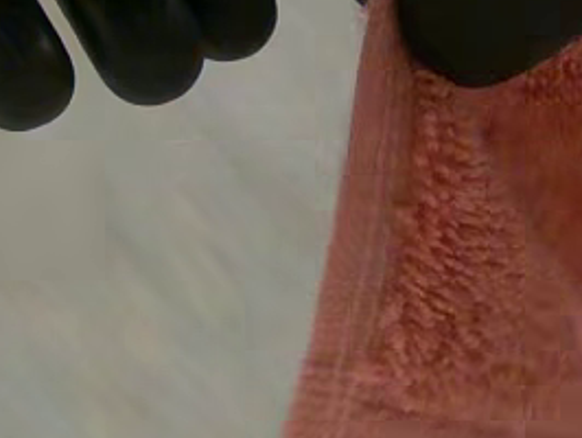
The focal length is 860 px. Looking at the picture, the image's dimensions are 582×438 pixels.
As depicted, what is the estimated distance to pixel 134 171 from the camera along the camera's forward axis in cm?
55.4

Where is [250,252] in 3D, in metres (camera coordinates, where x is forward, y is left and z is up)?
(0.568, 0.027, -0.021)

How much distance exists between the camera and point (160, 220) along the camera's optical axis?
21.92 inches

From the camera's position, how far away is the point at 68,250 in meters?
0.546

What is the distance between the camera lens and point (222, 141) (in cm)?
56.5

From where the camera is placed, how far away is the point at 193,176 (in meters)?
0.561

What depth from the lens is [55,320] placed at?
544 millimetres

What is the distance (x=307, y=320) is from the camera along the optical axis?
0.574 m

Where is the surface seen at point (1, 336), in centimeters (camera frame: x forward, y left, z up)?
(53.8, 18.1, -7.2)

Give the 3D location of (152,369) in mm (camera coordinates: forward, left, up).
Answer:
(556, 88, -94)

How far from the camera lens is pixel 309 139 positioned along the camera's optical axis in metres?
0.576

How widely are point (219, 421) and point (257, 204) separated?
139mm

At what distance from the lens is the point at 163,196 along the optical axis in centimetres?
55.7
